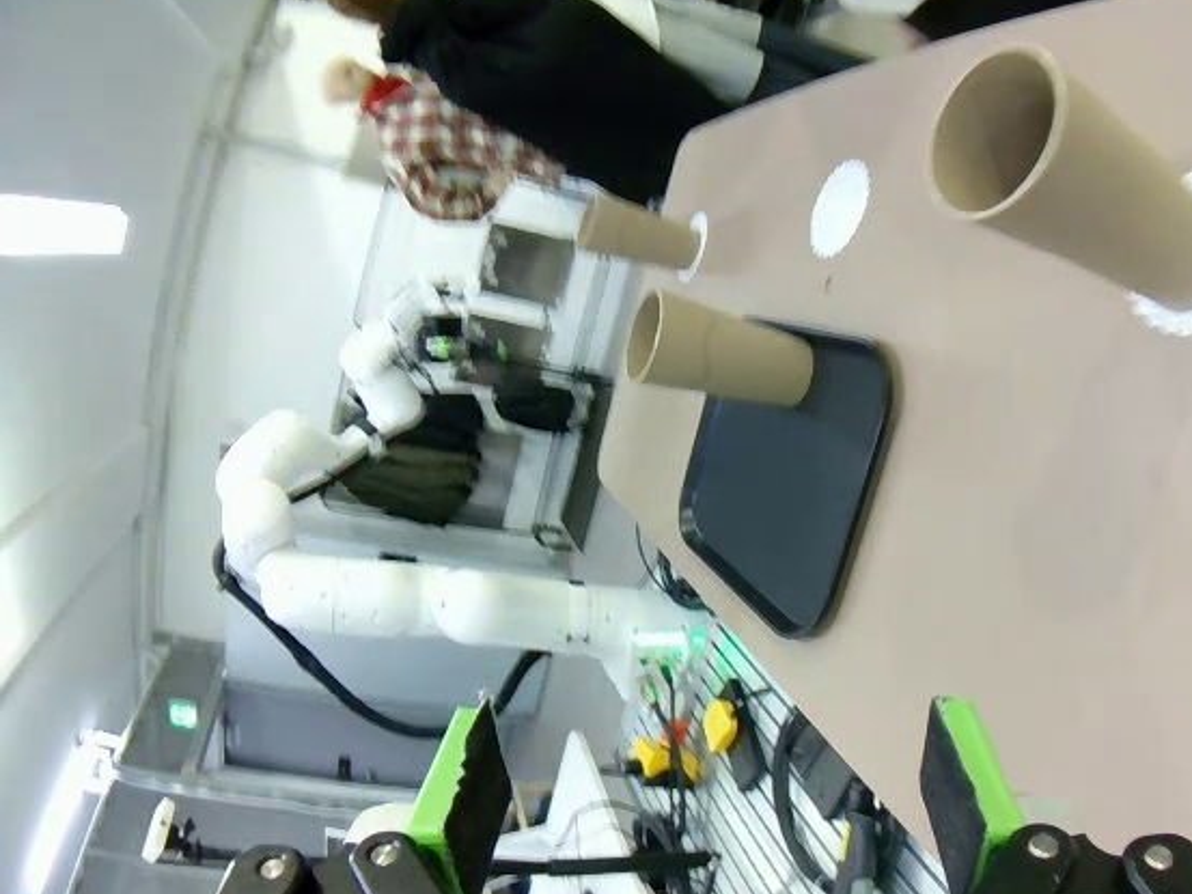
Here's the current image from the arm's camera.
Operator: Does dragging the black tray near (x=779, y=477) leftward take it away from the middle of the image?
Robot: no
Operator: For a grab at the centre of this view, which way should the robot correct to get the black tray near (x=779, y=477), left or right?
Robot: right
